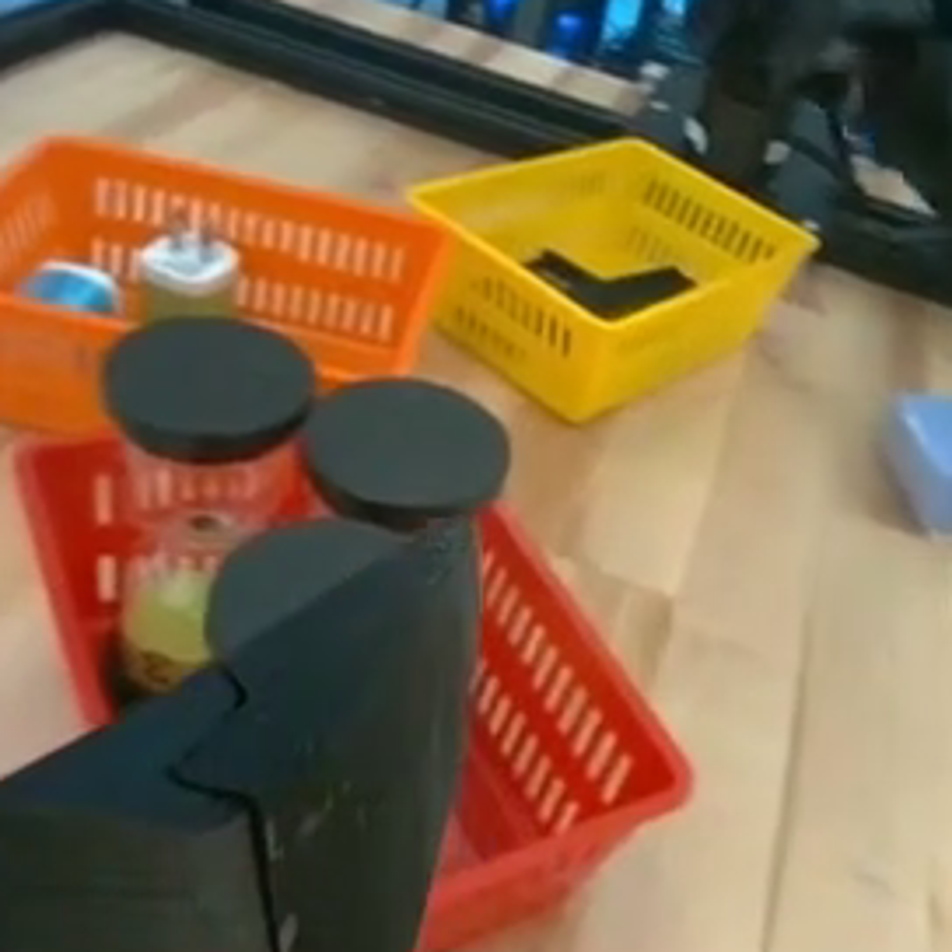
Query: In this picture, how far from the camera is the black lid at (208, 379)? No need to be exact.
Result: Roughly 25 centimetres
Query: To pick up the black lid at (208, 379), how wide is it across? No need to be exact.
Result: Roughly 4 centimetres
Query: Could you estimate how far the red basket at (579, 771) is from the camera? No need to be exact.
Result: Roughly 27 centimetres
